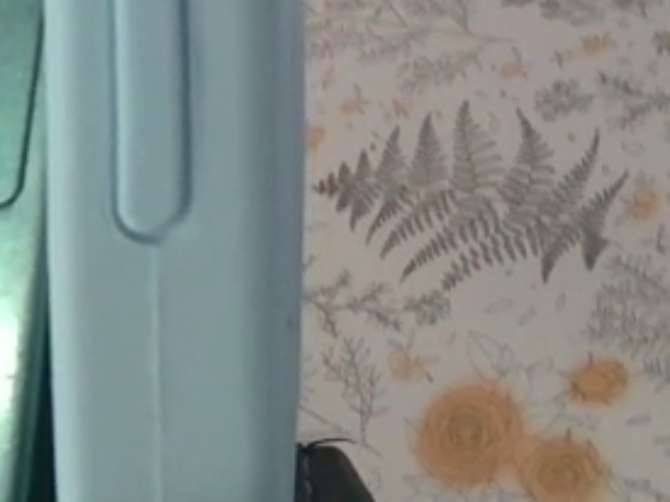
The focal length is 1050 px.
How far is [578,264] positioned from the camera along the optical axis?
456 mm

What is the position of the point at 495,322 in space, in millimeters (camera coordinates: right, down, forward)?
(67, 29, 460)

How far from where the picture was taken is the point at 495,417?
0.438 m

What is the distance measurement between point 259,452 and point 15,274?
1.8 cm

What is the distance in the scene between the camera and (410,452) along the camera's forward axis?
0.447m

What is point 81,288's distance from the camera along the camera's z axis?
0.168ft

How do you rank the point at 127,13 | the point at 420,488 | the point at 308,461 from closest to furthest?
the point at 127,13
the point at 308,461
the point at 420,488

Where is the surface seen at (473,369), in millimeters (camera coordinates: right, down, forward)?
(57, 48, 453)

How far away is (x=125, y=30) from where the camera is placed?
4.8 centimetres

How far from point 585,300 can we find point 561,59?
13.2 centimetres

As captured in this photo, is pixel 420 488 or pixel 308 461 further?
pixel 420 488

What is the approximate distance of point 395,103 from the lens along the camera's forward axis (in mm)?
550

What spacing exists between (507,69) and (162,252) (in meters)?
0.495

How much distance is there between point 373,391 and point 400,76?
178mm

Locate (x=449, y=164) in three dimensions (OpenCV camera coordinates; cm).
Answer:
(5.4, -4.3, 51.3)

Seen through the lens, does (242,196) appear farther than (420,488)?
No

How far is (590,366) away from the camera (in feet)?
1.415

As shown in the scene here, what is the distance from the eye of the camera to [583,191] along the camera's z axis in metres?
0.472

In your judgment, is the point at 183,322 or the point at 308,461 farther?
the point at 308,461

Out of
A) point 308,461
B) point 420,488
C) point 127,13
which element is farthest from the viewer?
point 420,488

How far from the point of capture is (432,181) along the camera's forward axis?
513 millimetres

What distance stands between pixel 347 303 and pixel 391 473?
0.087 metres

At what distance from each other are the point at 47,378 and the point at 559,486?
1.234ft
